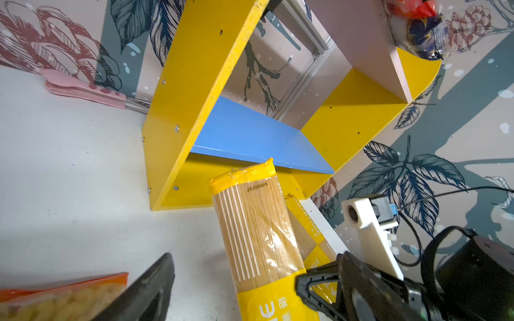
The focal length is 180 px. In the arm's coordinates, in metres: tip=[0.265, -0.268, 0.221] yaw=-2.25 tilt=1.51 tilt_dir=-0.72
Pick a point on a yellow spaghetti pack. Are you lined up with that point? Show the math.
Yellow spaghetti pack: at (261, 248)
Where the gripper would land, going straight down: below the picture
Error right in the picture ≈ 0.058 m
Error up in the picture ≈ 0.069 m
Picture right, in the arm's axes = (cos(yaw), sin(yaw)) = (cos(-2.25), sin(-2.25)) = (-0.628, -0.778)
Picture up, in the arm's axes = (-sin(yaw), cos(yaw)) = (0.778, -0.628)
Move = error right × picture right + error up × picture up = 0.058 × (-0.628, -0.778) + 0.069 × (0.778, -0.628) = (0.017, -0.088) m
Target = tip + move = (0.265, -0.268) + (0.017, -0.088) = (0.282, -0.356) m
Length of the move = √(0.017² + (-0.088)²) = 0.090 m
Lined up (within 0.02 m)? 0.090 ≥ 0.02, so no
